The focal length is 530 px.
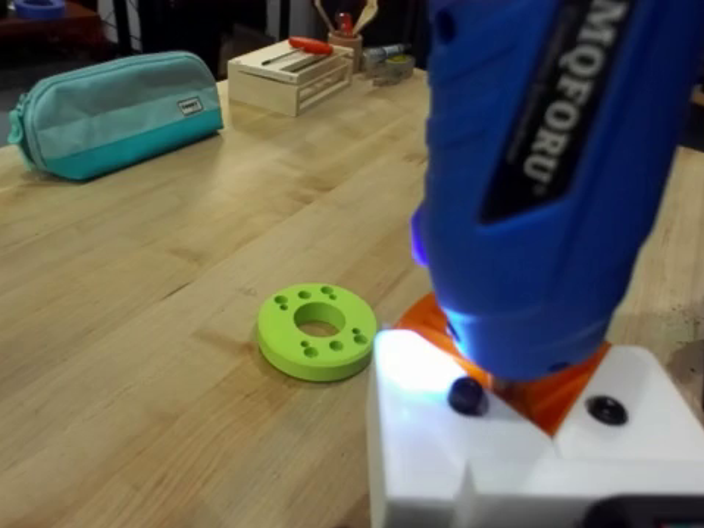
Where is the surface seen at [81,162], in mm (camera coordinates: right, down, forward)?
(-266, -100, 526)

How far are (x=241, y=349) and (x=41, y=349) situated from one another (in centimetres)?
13.3

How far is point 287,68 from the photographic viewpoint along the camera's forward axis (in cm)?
73.0

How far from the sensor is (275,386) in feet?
1.175

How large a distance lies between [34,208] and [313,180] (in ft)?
0.901

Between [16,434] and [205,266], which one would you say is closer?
[16,434]

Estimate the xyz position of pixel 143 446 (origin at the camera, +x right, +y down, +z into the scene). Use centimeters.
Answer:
(-12.2, 10.7, 31.1)

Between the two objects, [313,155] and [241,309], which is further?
[313,155]

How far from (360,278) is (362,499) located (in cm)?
20.3

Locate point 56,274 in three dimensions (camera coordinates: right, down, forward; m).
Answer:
(-0.234, 0.008, 0.421)

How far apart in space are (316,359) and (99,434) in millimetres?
138

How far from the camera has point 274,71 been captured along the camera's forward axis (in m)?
0.711

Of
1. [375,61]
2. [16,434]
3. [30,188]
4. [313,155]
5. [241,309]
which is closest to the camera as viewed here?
[16,434]

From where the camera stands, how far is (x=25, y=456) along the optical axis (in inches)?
11.67

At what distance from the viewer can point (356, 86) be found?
86.7 centimetres

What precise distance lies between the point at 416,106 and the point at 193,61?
354 millimetres

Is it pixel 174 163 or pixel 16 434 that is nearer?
pixel 16 434

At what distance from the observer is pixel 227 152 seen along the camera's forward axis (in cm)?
62.6

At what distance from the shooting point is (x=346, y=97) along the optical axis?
0.818 metres

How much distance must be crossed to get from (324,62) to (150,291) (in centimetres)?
48.6

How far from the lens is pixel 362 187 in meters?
0.596

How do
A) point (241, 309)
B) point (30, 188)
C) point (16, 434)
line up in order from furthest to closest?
point (30, 188)
point (241, 309)
point (16, 434)

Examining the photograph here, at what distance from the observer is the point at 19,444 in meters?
0.302
